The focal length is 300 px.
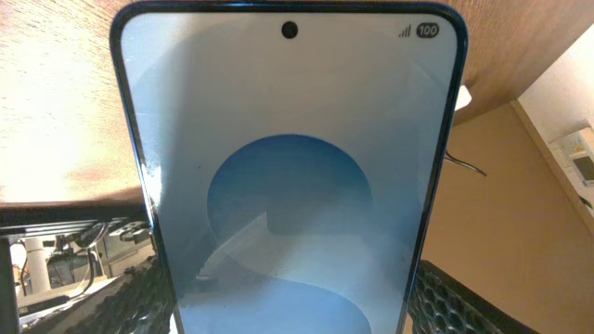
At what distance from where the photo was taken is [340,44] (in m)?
0.063

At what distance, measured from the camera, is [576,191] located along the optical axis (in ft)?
2.463

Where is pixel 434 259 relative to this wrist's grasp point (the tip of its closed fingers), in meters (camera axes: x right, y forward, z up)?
(0.400, 0.777, -0.233)

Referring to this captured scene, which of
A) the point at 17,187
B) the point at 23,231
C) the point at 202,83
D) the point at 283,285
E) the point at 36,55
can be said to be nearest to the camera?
the point at 202,83

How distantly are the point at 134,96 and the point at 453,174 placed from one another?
957 millimetres

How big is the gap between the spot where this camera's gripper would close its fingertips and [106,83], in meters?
0.197

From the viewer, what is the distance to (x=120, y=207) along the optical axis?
0.457 metres

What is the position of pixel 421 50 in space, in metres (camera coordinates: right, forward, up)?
(0.026, 0.063, 0.025)

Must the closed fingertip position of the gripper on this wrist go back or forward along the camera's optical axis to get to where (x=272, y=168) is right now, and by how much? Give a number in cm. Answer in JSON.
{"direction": "back", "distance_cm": 2.1}

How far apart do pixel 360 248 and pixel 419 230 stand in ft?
0.055

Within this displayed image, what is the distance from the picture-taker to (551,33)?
17.26 inches

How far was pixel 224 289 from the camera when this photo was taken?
90mm

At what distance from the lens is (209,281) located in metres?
0.088

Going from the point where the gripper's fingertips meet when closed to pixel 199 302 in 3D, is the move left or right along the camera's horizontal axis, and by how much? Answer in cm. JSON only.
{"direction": "left", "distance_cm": 2.9}

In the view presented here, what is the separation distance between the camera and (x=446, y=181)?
0.888 metres

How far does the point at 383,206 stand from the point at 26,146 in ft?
0.958

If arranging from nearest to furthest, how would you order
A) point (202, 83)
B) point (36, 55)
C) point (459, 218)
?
point (202, 83) → point (36, 55) → point (459, 218)

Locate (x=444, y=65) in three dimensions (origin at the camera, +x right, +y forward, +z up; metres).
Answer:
(0.031, 0.064, 0.022)

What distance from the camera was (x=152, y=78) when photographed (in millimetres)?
65

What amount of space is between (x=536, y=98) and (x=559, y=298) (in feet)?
1.669

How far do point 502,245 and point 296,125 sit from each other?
0.958m

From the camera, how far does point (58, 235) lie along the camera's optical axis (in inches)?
15.83

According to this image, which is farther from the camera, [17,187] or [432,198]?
[17,187]

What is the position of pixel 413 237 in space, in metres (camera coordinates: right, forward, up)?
(0.032, 0.083, -0.020)

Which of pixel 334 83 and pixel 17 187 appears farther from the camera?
pixel 17 187
